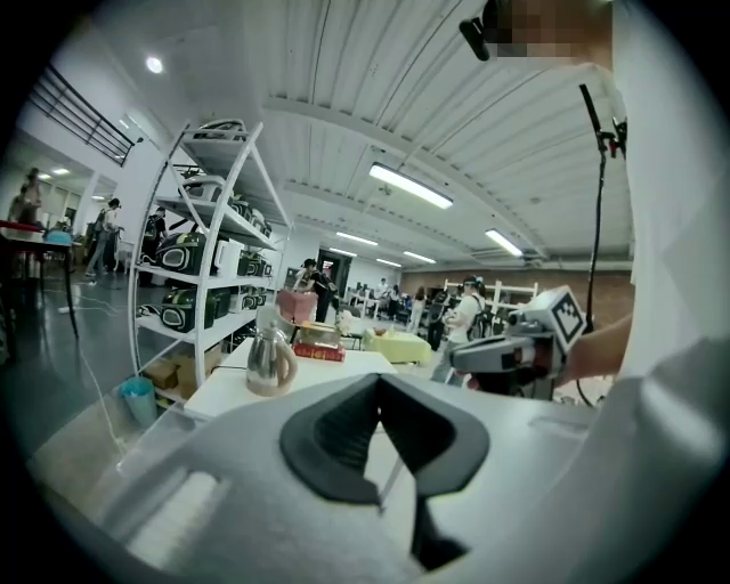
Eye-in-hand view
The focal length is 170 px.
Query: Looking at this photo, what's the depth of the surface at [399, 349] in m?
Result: roughly 2.65m
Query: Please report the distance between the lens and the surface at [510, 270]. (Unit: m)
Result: roughly 3.73m
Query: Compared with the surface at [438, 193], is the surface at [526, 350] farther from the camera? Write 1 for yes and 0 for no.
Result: 0
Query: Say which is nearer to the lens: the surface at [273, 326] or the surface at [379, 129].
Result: the surface at [273, 326]
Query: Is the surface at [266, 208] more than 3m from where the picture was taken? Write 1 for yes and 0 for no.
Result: 0
